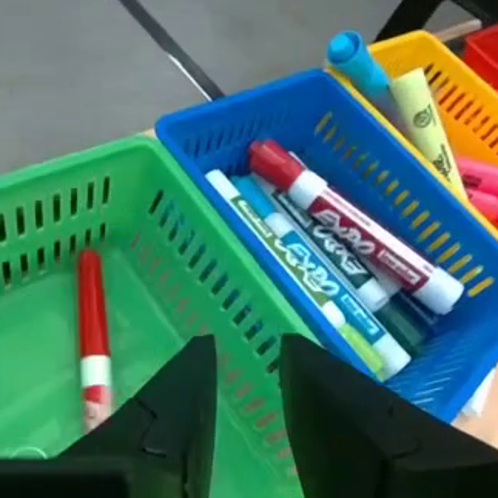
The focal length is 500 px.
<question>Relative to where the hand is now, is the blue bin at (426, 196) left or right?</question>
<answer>The answer is right.</answer>
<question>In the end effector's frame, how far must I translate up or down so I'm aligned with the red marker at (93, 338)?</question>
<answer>Move the gripper 32 mm down.</answer>
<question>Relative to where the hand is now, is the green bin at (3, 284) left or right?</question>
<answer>The answer is left.</answer>
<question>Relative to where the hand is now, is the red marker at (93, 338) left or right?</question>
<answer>The answer is left.</answer>
